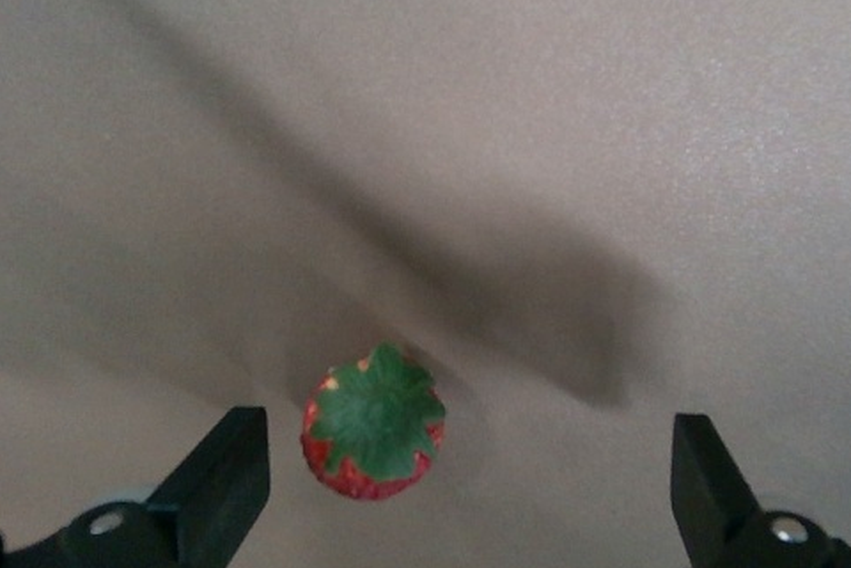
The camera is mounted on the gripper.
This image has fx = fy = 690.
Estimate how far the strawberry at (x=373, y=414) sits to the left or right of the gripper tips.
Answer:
Probably 2.0 cm to the left.
